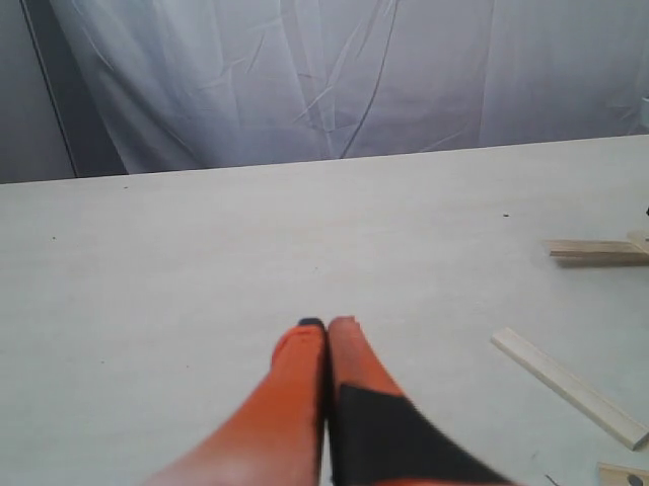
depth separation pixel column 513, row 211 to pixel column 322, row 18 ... 7.0 inches
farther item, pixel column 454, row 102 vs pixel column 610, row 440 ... pixel column 454, row 102
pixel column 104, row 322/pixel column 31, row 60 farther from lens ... pixel column 31, row 60
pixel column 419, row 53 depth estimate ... 30.2 inches
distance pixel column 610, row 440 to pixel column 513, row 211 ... 11.4 inches
